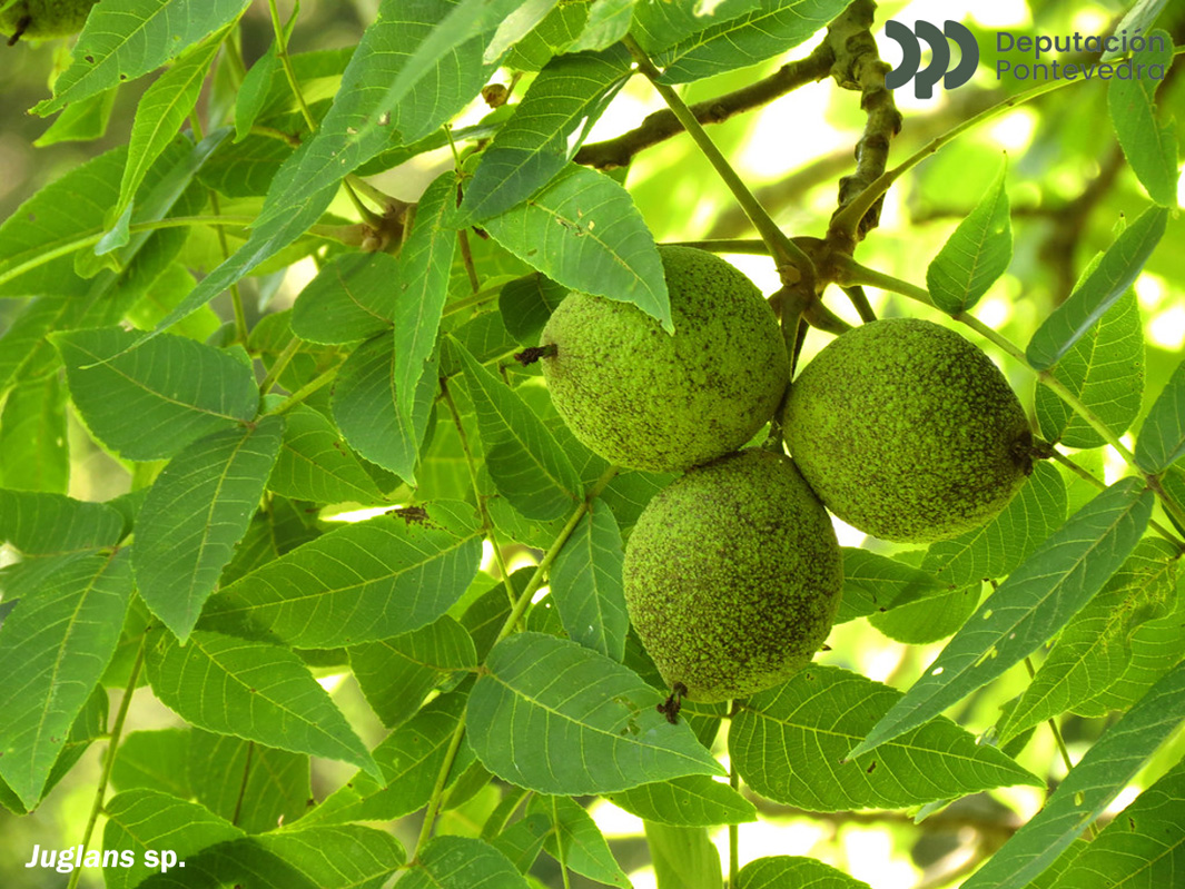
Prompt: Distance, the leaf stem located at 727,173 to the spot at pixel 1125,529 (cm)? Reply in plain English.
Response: roughly 10.7 centimetres

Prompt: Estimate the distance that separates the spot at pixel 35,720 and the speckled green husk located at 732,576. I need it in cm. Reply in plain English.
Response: About 13.9 centimetres apart.

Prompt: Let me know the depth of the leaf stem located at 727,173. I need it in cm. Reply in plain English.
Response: 36.4 centimetres.

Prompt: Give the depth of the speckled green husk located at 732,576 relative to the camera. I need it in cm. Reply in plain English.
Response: Estimated at 34.1 centimetres.

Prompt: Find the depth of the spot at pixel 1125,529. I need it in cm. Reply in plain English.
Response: 32.1 centimetres, roughly.

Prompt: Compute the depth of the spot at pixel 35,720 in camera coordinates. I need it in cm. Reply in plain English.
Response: I'd say 35.0 centimetres.

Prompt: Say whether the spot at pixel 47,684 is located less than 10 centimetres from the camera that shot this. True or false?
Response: false

